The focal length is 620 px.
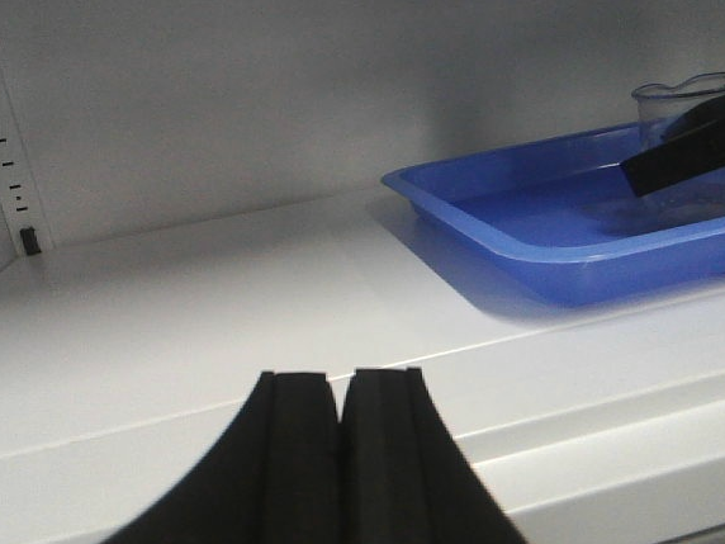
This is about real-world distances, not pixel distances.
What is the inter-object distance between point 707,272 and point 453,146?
0.36 m

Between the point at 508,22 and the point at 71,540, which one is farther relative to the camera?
the point at 508,22

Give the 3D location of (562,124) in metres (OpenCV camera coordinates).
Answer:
(0.195, -0.145, 0.619)

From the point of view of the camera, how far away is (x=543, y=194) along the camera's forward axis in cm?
45.6

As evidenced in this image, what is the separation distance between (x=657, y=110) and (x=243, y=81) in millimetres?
338

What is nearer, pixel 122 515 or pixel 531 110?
pixel 122 515

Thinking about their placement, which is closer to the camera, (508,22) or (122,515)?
(122,515)

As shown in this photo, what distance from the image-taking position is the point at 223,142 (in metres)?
0.55

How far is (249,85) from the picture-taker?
543 mm

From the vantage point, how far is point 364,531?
0.07 meters

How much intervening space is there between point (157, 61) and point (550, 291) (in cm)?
40.5

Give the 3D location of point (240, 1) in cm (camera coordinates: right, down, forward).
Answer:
(-10.4, -23.0, 52.2)

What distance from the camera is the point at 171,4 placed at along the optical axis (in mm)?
511

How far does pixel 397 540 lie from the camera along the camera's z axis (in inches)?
2.84

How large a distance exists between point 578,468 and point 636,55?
0.55m

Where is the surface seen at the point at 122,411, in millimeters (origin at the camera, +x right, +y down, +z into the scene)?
(-95, 55, 246)

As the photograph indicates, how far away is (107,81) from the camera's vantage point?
0.52 m

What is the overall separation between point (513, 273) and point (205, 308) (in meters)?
0.17

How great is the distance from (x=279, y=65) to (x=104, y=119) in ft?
0.52

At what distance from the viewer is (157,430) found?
228mm

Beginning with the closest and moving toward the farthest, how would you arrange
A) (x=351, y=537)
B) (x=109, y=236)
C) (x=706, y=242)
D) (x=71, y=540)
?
1. (x=351, y=537)
2. (x=71, y=540)
3. (x=706, y=242)
4. (x=109, y=236)

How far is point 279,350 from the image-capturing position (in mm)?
278

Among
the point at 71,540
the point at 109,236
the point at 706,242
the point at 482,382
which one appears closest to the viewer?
the point at 71,540
